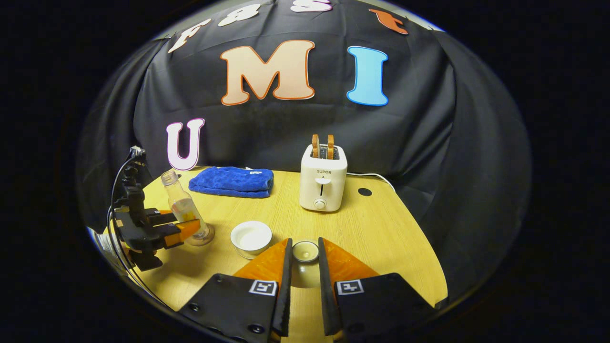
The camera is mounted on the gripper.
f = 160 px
Compared to the teacup lid located at (305, 250), how much farther from the lens is the table located at (381, 224)? Spell it out.
Answer: twenty-five centimetres
Compared to the spot at (432, 152), how much farther from the lens is the spot at (417, 203)? Spell it out.
Answer: ten centimetres
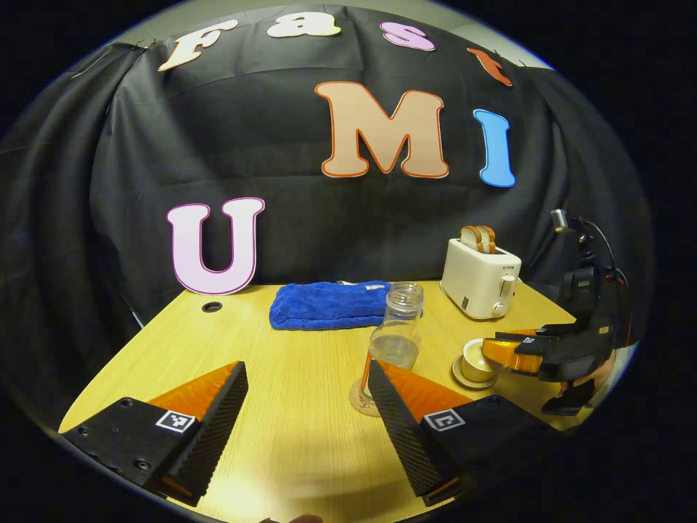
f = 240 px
Compared to the wooden table located at (295, 435), how much farther from the lens is the teacup located at (478, 359)? Spell it out.
Answer: eight centimetres
Compared to the spot at (355, 370), how much farther from the lens is the spot at (140, 155)? Spell it out.
Answer: eight centimetres
